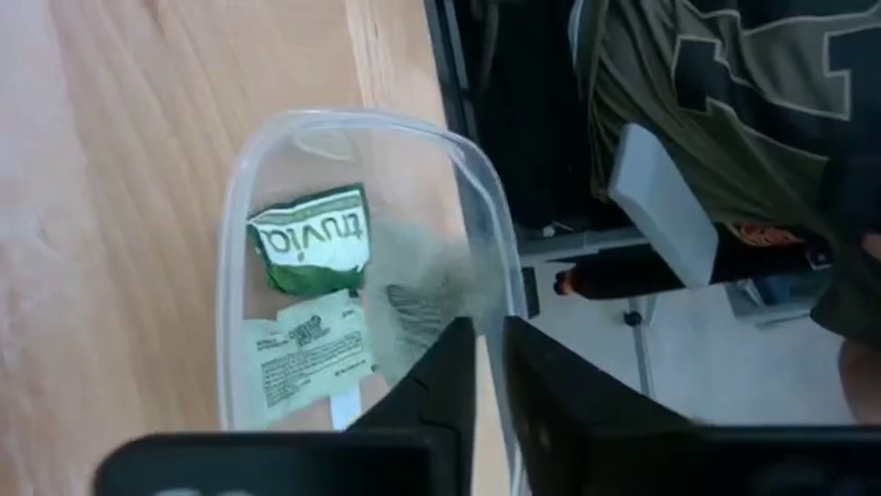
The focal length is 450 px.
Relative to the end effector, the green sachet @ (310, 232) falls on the left.
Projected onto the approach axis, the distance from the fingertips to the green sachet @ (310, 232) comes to 6.2 centimetres.
